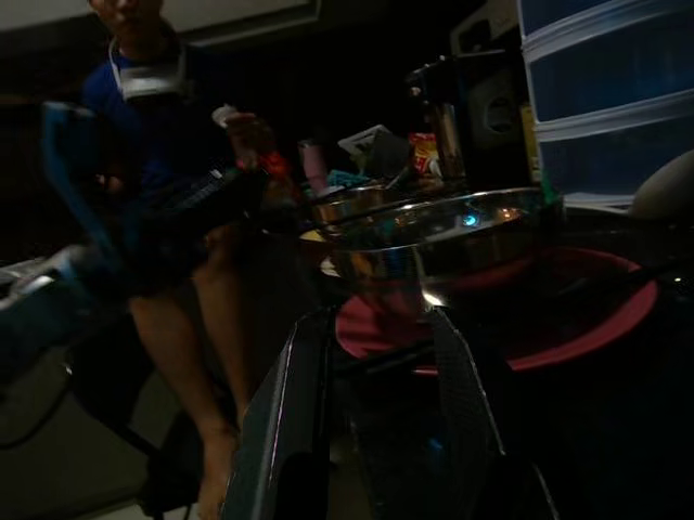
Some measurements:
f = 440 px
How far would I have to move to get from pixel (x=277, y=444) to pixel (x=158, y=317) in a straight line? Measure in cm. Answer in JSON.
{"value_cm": 100.9}
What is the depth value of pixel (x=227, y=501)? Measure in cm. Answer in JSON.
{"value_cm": 6.4}
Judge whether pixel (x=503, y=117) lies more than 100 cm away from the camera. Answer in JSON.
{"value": false}
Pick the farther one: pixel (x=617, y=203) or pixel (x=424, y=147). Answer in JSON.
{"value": "pixel (x=424, y=147)"}
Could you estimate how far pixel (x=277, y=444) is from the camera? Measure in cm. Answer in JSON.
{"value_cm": 6.6}
